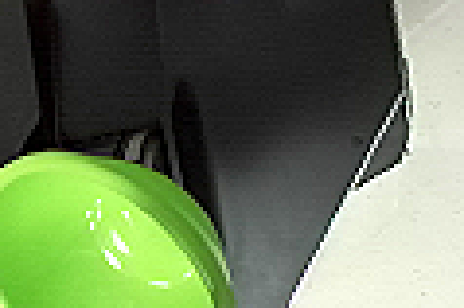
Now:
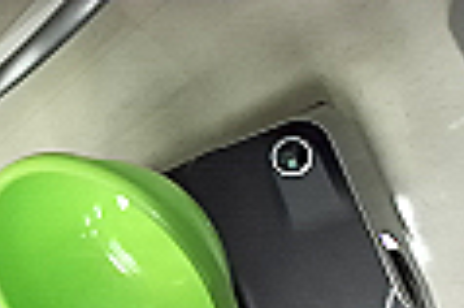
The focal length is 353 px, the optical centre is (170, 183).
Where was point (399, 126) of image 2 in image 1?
out of view
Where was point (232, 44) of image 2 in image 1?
out of view
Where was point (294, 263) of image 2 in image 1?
[279, 63]
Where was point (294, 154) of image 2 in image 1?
out of view
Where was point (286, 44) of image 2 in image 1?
out of view
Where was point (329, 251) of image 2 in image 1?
[330, 47]
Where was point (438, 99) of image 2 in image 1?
out of view
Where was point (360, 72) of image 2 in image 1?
out of view
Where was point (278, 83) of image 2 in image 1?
out of view
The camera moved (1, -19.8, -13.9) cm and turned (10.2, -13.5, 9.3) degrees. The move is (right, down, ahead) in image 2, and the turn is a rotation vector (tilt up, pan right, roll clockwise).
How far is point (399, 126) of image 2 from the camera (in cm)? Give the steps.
In image 1: out of view, so can't triangulate
Estimated depth ≈ 66.0 cm
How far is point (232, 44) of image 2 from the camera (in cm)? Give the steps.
In image 1: out of view, so can't triangulate
Estimated depth ≈ 81.1 cm
